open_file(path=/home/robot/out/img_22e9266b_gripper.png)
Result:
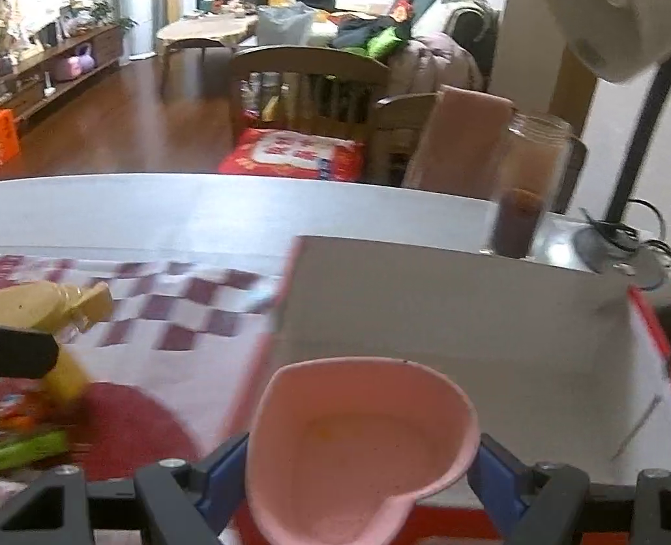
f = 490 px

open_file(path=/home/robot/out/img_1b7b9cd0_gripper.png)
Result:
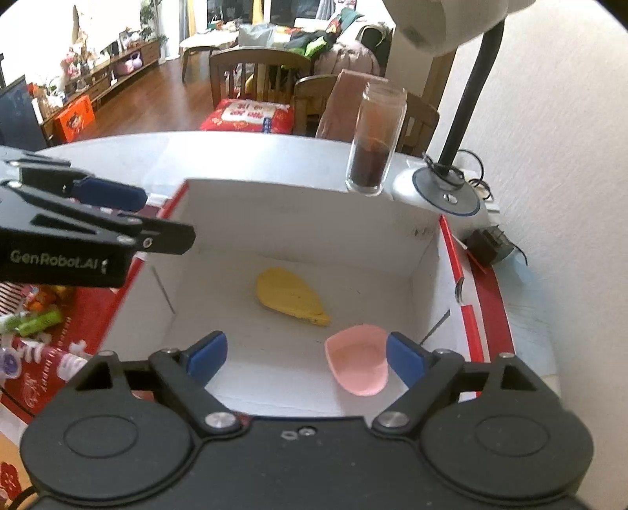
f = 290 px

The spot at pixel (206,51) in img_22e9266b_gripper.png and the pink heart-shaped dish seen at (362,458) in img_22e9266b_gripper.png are 176.1 in apart.
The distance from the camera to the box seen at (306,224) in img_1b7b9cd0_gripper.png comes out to 12.4 in.
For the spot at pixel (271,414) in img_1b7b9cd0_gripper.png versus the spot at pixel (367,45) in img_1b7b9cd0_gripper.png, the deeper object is the spot at pixel (367,45) in img_1b7b9cd0_gripper.png.
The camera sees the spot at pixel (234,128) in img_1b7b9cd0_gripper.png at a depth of 36.0 in.
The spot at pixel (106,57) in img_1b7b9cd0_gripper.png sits 83.9 in from the camera.
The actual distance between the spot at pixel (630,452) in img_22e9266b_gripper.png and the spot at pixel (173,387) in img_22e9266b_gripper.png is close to 14.3 in.
